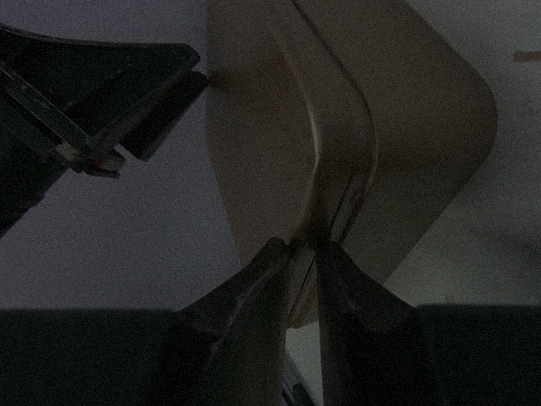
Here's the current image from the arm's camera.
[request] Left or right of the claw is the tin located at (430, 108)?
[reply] right
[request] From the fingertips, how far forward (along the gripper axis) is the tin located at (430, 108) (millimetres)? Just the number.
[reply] 18
